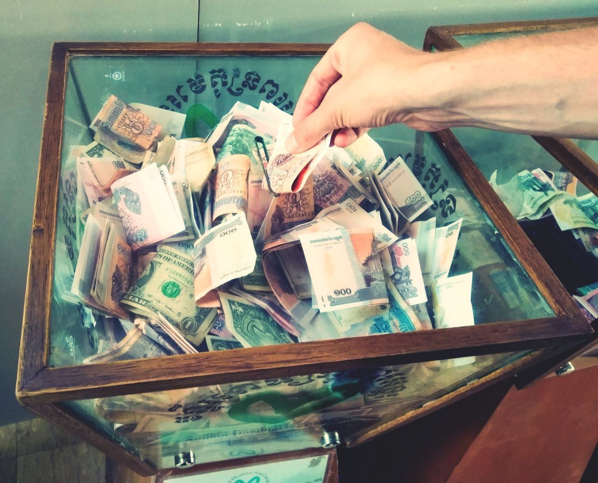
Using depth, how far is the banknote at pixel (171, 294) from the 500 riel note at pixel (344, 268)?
Around 15.3 cm.
